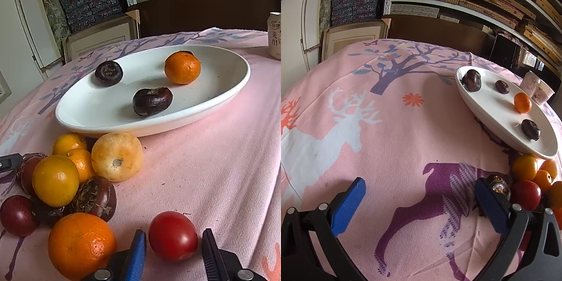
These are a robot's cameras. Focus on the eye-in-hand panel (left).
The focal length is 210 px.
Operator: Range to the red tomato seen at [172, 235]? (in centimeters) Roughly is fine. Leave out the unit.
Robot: 10
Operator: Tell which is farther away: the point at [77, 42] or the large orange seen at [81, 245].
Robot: point at [77, 42]
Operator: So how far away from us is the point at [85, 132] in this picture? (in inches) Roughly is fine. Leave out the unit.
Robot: 7
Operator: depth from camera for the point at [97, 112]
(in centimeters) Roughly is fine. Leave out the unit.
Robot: 28
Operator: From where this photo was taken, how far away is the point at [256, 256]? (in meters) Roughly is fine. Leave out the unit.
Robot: 0.09
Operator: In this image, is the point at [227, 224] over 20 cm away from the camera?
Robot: no
